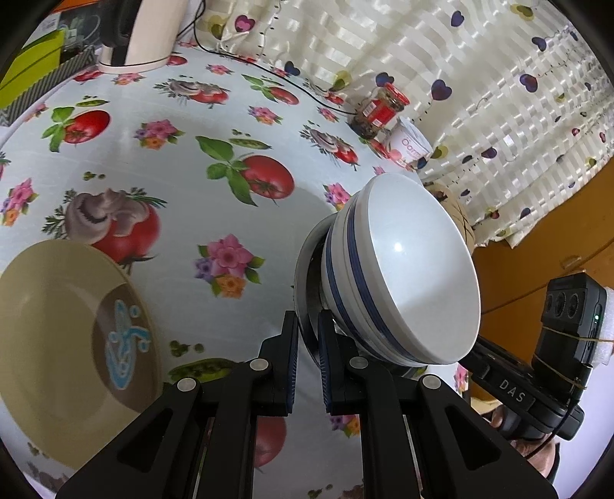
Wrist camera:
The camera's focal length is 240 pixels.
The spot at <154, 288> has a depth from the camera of 14.8 cm.
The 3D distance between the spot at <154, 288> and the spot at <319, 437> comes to 18.1 cm.
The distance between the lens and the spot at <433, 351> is 8.9 cm.
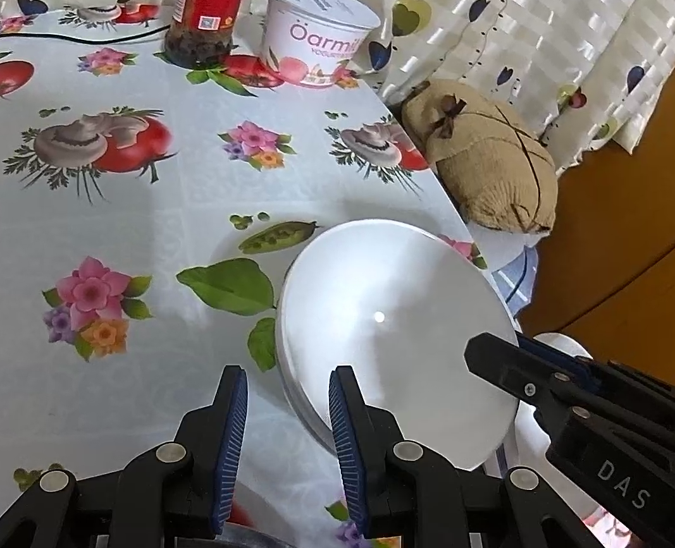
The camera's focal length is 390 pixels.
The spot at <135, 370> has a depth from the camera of 16.0 cm.
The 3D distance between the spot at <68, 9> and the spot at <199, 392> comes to 44.8 cm.
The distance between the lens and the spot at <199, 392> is 16.8 cm.
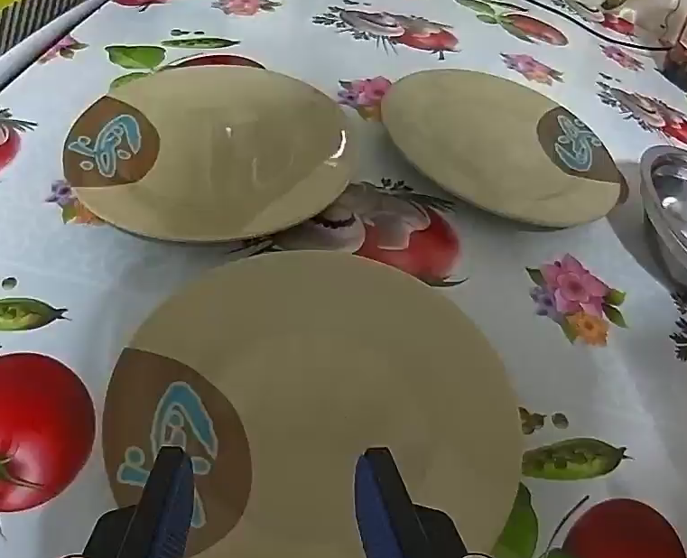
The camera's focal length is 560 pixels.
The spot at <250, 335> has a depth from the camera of 21.1 cm.
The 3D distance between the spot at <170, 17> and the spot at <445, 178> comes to 27.2 cm.
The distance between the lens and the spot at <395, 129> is 29.7 cm.
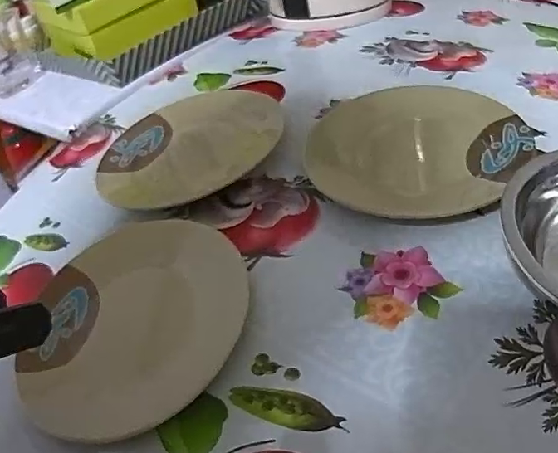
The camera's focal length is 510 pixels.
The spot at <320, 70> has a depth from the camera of 45.7 cm.
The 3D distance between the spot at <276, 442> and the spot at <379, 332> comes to 7.3 cm.
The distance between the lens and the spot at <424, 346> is 22.6 cm.
